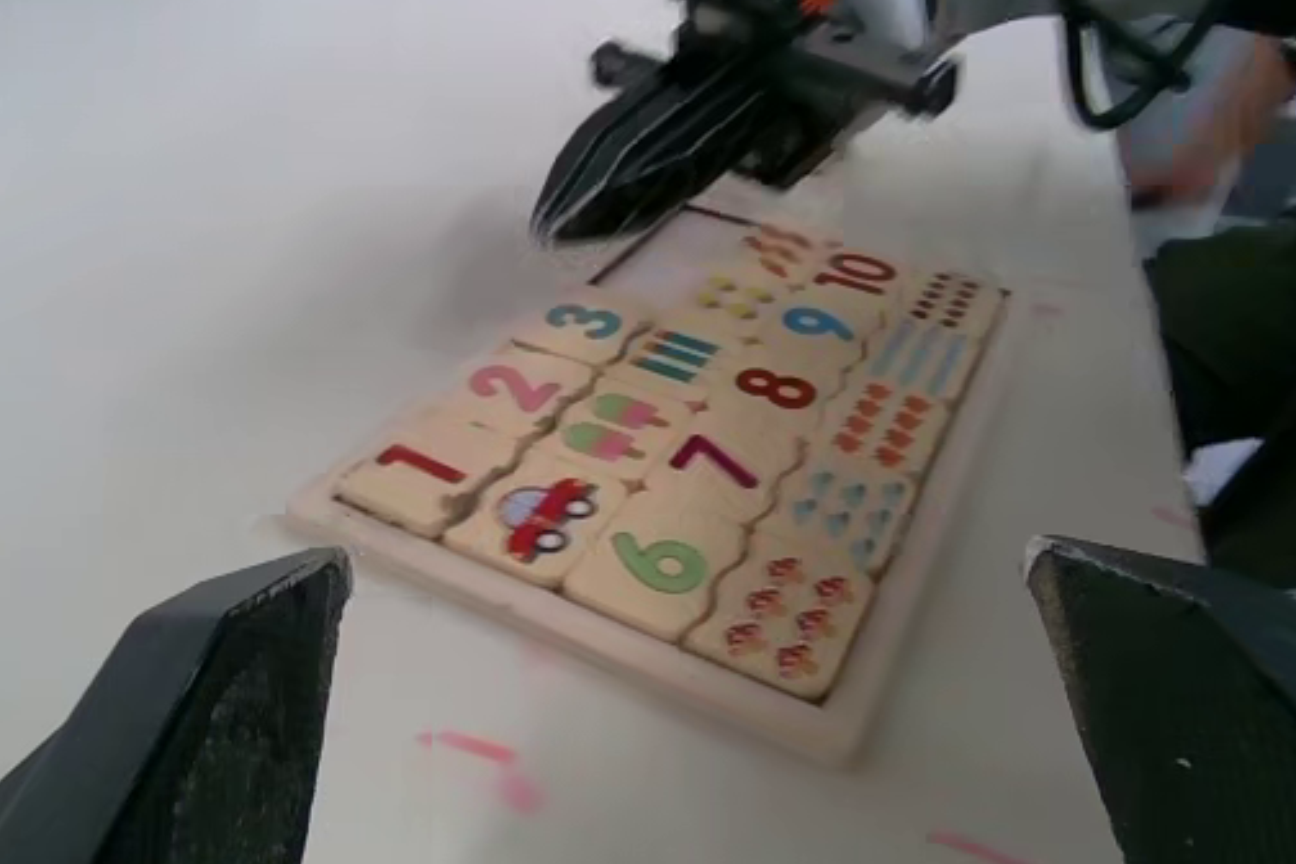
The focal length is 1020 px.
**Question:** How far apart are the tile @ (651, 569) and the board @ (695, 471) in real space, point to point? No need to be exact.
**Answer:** 3 centimetres.

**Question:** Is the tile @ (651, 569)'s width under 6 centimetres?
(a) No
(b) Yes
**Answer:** b

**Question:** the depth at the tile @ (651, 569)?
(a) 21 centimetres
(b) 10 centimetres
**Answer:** a

